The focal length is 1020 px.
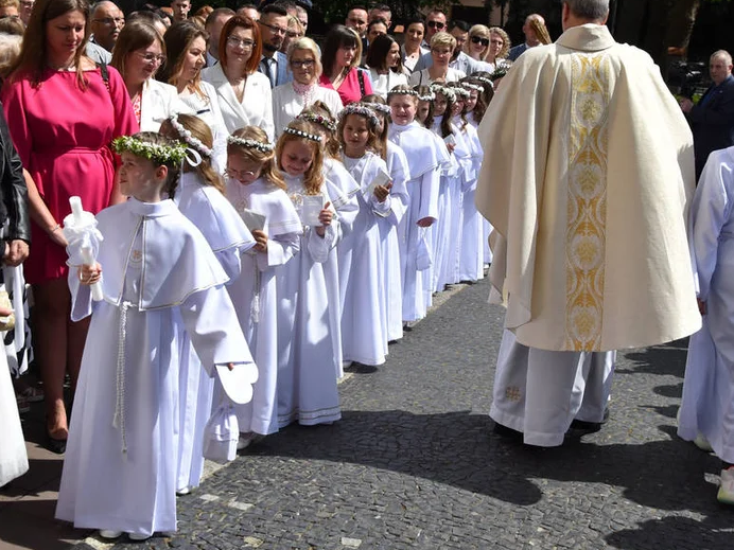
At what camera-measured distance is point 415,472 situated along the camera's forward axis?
199 inches

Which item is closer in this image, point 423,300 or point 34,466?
point 34,466

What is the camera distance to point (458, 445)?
546 cm

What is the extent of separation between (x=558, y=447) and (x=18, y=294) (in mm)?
2889

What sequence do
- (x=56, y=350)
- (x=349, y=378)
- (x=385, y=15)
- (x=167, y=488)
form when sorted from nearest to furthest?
(x=167, y=488) < (x=56, y=350) < (x=349, y=378) < (x=385, y=15)

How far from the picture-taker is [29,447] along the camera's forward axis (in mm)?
5074

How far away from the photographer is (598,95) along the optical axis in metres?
5.09

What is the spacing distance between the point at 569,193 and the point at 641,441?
1.50 metres

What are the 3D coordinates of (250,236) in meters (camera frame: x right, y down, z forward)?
(-0.55, -0.18, 4.83)

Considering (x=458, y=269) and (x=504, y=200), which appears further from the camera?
(x=458, y=269)

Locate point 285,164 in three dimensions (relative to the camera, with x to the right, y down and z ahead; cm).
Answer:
(-46, -62, 575)

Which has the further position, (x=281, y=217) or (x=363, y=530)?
(x=281, y=217)

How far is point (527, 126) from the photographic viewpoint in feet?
16.7

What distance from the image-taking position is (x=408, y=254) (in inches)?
311

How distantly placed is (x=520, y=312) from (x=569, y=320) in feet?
0.82

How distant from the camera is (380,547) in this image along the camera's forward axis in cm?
423

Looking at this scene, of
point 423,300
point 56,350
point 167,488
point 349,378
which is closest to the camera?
point 167,488

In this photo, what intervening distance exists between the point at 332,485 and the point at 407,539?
0.63m

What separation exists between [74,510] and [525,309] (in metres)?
2.35

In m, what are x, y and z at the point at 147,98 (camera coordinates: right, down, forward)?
(-1.26, -1.02, 5.82)

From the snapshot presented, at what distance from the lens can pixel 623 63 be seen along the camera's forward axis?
200 inches

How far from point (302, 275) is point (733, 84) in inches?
273

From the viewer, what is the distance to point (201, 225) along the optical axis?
471 centimetres
